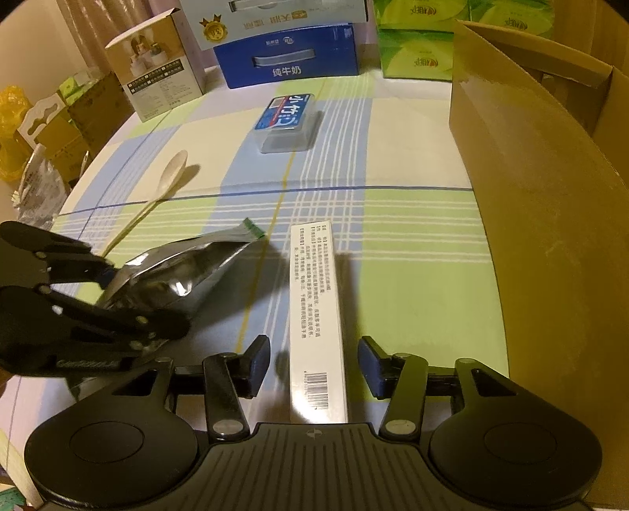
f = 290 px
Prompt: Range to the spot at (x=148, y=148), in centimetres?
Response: 37.2 cm

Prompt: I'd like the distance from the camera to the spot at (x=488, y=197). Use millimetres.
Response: 182 mm

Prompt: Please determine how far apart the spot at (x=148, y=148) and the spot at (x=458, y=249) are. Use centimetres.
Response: 43.6 cm

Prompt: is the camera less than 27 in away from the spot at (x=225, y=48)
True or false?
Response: true

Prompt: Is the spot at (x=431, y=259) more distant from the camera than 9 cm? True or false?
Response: true

